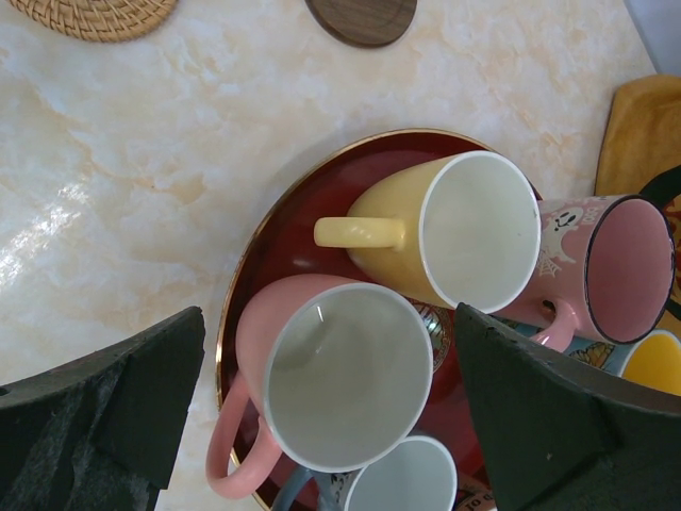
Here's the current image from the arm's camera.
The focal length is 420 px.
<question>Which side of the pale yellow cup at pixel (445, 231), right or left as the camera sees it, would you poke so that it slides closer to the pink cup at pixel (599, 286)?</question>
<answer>left</answer>
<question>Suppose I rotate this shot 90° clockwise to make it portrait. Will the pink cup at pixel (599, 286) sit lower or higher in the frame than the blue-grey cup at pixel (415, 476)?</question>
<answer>lower</answer>
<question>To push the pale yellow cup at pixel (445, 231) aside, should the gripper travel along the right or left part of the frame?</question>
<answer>right</answer>
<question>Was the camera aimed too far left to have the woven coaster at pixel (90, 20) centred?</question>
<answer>no</answer>
